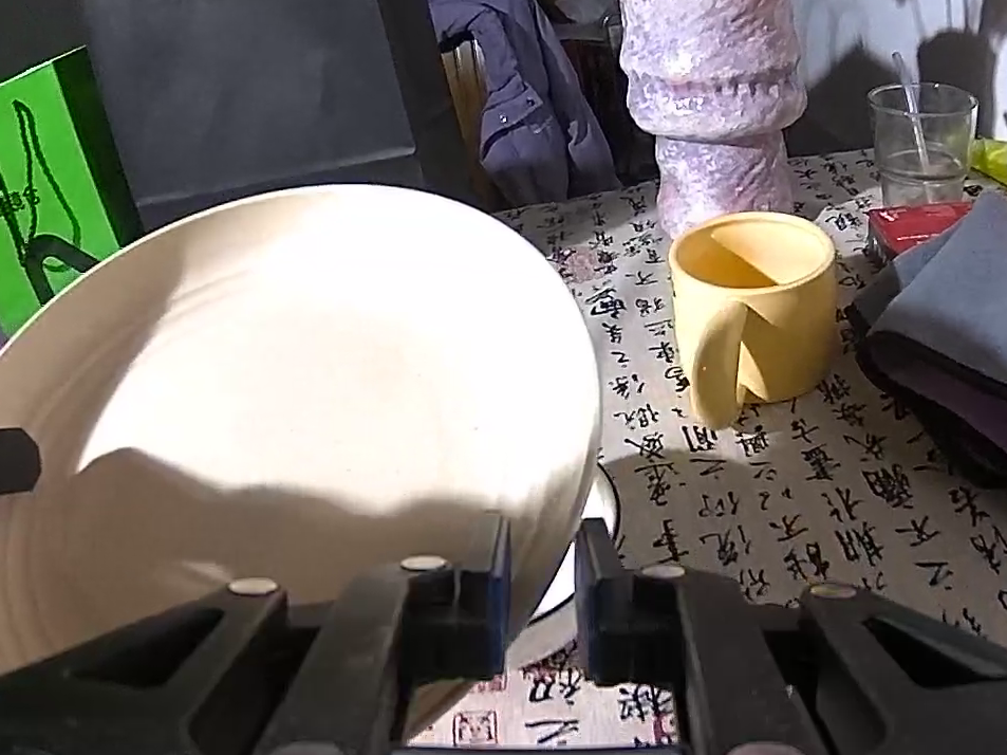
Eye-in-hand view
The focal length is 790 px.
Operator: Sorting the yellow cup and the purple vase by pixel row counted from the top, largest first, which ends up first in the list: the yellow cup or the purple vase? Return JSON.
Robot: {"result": "the yellow cup"}
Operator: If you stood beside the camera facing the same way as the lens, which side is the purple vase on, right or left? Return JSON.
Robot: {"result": "right"}
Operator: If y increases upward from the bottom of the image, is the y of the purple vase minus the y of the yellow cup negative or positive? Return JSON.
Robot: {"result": "positive"}
